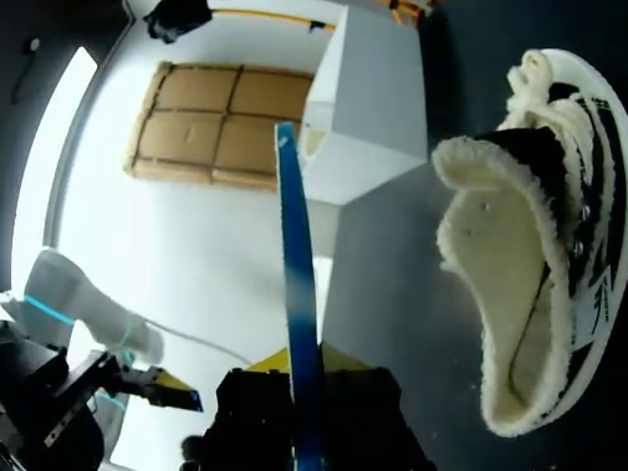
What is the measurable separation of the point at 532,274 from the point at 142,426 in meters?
2.18

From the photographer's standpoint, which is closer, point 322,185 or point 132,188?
point 322,185

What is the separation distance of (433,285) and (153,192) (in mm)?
1611

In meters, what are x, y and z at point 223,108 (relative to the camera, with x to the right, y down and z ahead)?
(-0.523, -0.746, 1.353)

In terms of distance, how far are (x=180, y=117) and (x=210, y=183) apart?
0.47 m

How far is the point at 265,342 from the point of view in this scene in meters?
1.48

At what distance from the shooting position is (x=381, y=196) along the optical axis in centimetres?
46.6

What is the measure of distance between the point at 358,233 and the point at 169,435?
6.215ft

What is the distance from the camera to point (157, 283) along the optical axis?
137.3 centimetres

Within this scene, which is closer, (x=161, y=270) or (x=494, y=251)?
(x=494, y=251)

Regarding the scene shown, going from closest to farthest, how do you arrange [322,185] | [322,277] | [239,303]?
[322,185]
[322,277]
[239,303]

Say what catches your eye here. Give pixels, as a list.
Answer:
- insole [291, 242]

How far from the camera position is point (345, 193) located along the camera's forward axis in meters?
0.57

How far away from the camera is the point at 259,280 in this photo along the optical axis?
148.5cm

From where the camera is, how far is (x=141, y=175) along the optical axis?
1.34m

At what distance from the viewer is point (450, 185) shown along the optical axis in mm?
109

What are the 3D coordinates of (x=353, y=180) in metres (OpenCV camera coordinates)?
(0.073, -0.101, 0.477)

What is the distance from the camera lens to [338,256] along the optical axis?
2.159ft
